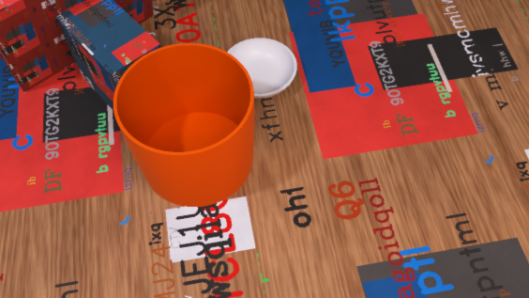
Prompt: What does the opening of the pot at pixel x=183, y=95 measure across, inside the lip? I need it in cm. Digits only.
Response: 11.4

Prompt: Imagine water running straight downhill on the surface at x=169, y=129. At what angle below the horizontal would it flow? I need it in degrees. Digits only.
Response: 0

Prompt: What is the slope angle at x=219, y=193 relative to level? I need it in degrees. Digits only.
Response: 87

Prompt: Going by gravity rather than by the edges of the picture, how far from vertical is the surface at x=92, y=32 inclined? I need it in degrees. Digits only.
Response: 90

